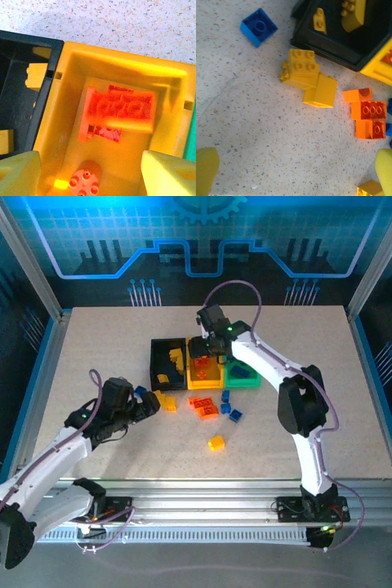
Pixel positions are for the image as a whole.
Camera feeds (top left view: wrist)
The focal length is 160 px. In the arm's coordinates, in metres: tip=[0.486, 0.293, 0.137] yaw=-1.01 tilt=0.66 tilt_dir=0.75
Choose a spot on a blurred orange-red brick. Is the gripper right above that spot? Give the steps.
Blurred orange-red brick: pixel (118, 110)
Spot straight below the gripper: (103, 142)
Error right in the picture ≈ 0.019 m
Error up in the picture ≈ 0.035 m
Picture right, in the arm's axes = (cos(yaw), sin(yaw)) = (cos(-1.01), sin(-1.01)) = (0.532, -0.847)
Picture up, in the arm's axes = (-sin(yaw), cos(yaw)) = (0.847, 0.532)
Move = error right × picture right + error up × picture up = 0.019 × (0.532, -0.847) + 0.035 × (0.847, 0.532) = (0.040, 0.003) m
Target = tip + move = (0.486, 0.293) + (0.040, 0.003) = (0.526, 0.296) m
Distance to move = √(0.040² + 0.003²) = 0.040 m
Lined up (within 0.02 m)? 0.040 ≥ 0.02, so no
